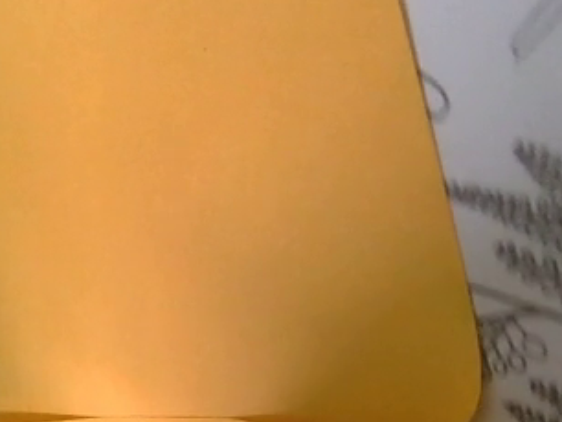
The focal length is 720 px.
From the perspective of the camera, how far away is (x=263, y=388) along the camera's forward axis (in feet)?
0.28

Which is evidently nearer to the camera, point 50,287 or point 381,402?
point 381,402

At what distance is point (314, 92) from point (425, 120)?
0.01m

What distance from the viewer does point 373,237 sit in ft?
0.24

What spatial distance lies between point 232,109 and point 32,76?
0.03m

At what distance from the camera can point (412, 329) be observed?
0.07 meters

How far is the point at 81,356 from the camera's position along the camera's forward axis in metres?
0.11

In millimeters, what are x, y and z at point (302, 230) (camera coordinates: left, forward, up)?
(-2, 77, -2)

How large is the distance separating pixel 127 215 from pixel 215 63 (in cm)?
2.5

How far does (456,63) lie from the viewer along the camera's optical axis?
0.06 metres

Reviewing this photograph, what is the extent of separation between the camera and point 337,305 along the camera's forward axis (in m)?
0.08

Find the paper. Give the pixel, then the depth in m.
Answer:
(120,123), 0.089 m

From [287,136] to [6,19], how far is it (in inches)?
1.83

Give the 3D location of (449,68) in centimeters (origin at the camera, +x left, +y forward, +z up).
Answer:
(-1.5, 6.5, 1.2)

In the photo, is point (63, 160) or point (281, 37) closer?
point (281, 37)

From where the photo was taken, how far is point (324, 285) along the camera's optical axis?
0.254 ft

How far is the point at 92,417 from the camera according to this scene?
0.356 feet
